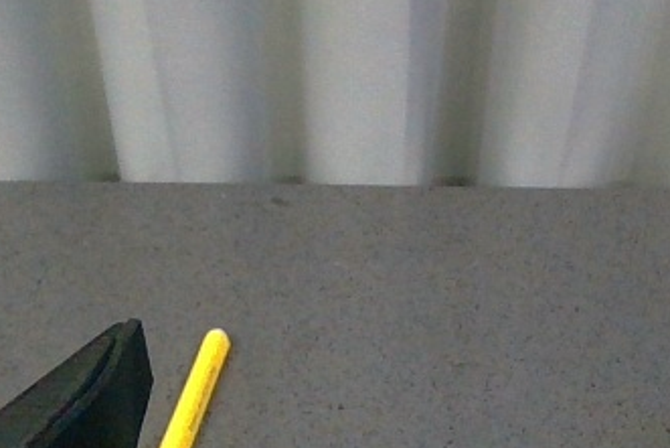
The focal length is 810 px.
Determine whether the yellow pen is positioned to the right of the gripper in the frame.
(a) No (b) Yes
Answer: (a)
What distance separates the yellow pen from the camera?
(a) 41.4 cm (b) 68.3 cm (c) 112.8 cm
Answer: (a)
